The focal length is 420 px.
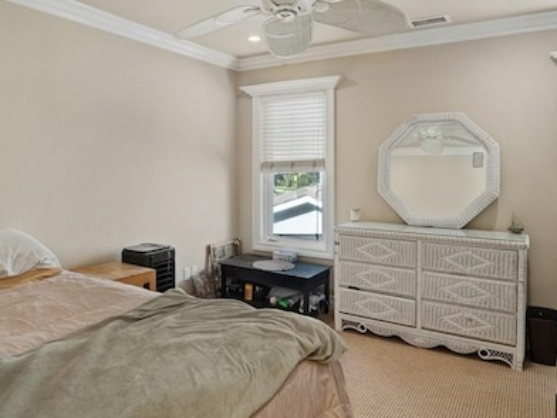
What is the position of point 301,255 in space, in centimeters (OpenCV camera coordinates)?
(24, 48, 449)

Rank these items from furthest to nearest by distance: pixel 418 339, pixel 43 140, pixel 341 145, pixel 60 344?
pixel 341 145 → pixel 418 339 → pixel 43 140 → pixel 60 344

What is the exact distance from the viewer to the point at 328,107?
4.21 metres

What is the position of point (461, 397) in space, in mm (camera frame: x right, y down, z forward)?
(1161, 1193, 2809)

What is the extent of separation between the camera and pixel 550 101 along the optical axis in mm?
3333

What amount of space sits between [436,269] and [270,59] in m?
2.70

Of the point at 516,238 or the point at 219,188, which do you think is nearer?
the point at 516,238

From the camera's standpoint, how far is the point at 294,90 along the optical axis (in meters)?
4.35

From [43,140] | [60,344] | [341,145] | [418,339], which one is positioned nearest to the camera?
[60,344]

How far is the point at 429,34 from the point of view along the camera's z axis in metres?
3.67

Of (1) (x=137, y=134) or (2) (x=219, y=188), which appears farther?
(2) (x=219, y=188)

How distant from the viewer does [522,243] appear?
123 inches

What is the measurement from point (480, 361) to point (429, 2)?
2.73 metres

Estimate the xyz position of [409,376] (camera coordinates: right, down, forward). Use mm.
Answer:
(921, 1166, 3075)

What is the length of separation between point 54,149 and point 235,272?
202cm

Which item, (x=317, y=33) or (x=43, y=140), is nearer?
(x=43, y=140)

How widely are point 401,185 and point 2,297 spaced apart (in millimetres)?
3178

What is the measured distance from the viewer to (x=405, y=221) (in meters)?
3.88

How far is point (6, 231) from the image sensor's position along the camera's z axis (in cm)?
258

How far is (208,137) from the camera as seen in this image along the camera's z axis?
14.6 feet

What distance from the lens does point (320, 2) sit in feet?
6.83

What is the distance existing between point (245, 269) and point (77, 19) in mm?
2615

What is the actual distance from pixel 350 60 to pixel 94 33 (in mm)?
2361
